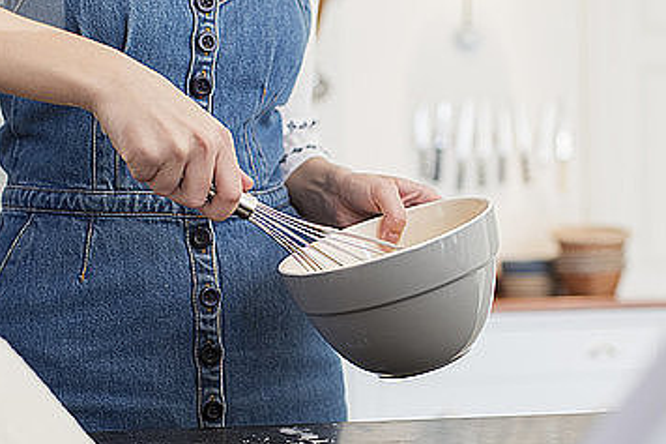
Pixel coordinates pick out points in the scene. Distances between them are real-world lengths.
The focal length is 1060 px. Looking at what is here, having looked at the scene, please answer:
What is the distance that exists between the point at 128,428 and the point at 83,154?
207 mm

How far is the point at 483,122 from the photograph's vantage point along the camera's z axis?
2711 millimetres

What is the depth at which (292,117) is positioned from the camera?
40.1 inches

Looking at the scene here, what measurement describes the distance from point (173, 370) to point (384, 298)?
0.72 feet

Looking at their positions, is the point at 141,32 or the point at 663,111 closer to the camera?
the point at 141,32

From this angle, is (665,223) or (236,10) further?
(665,223)

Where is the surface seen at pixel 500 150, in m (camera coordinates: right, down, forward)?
(0.43, -0.18, 2.73)

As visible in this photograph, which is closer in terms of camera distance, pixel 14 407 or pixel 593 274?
pixel 14 407

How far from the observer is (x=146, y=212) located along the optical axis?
0.81m

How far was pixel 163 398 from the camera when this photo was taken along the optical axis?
0.78 m

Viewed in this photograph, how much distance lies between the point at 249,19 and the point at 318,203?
17 cm

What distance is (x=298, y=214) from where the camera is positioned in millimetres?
967

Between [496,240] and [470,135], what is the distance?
2009 millimetres

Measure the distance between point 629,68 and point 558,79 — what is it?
19cm

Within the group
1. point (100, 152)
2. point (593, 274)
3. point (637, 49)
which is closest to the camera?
point (100, 152)

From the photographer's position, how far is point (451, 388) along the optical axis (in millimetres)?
2170

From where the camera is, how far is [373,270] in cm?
64

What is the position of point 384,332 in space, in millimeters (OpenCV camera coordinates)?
(32, 68, 652)

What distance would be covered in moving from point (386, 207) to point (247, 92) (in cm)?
15

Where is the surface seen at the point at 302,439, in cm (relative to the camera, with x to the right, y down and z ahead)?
(-2, 12, 59)

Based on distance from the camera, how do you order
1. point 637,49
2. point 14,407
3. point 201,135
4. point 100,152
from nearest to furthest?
point 14,407 < point 201,135 < point 100,152 < point 637,49

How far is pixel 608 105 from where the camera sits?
2.77 metres

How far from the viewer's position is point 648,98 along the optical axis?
280 cm
